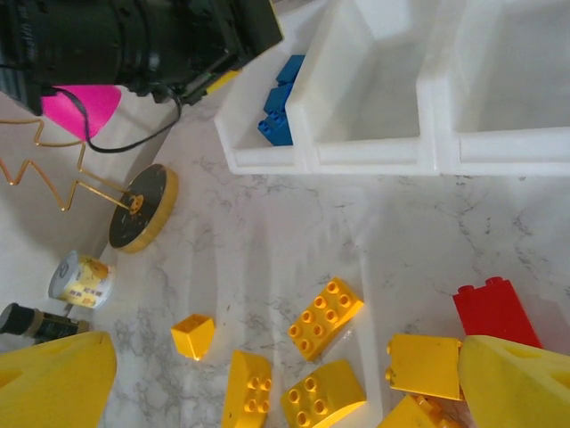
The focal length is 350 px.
### If you number the objects in this photo along a horizontal line so that the yellow brick at (333, 308) gets a smaller number than the red block at (492, 311), do you start counting from the right or left?
left

### To slide the yellow brick at (333, 308) toward the red block at (492, 311), which way should I push it, left or right, from the camera's view?
right

